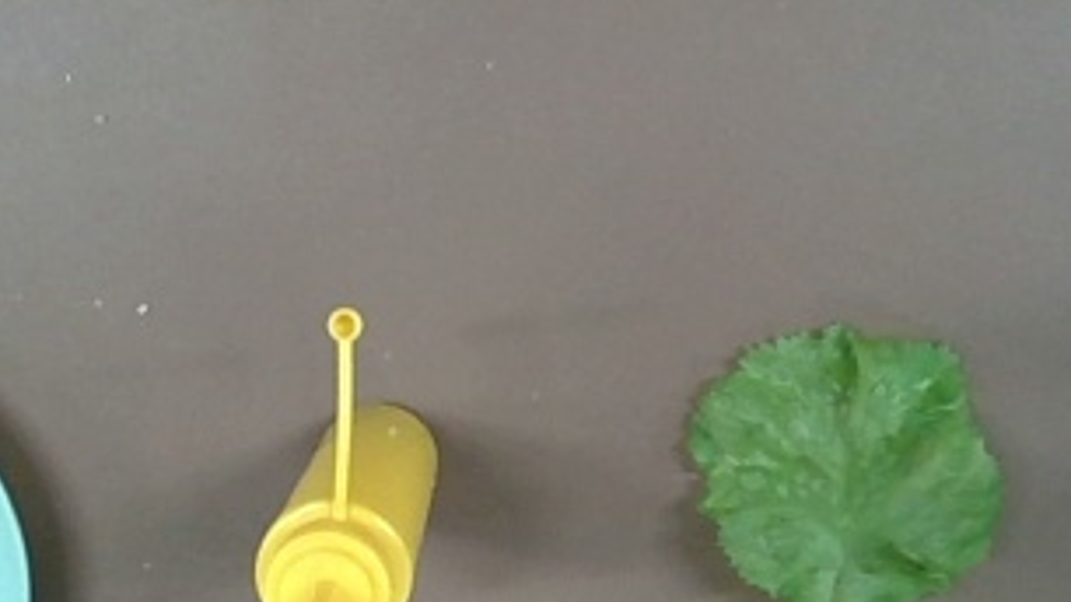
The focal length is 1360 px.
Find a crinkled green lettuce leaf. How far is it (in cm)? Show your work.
Location: (852, 491)
Edges: (723, 543), (1000, 486)
Size in pixels = sqrt((1000 - 723)^2 + (543 - 486)^2) = 283 px
Actual size: about 11.0 cm
Distance = focal length * actual size / size in pixels = 1360 * 11.0 / 283 = 52.9 cm
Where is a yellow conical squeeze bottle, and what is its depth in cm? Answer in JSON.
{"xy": [341, 554], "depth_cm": 39.8}
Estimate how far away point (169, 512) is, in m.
0.555
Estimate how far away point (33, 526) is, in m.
0.559
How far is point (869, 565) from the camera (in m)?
0.535
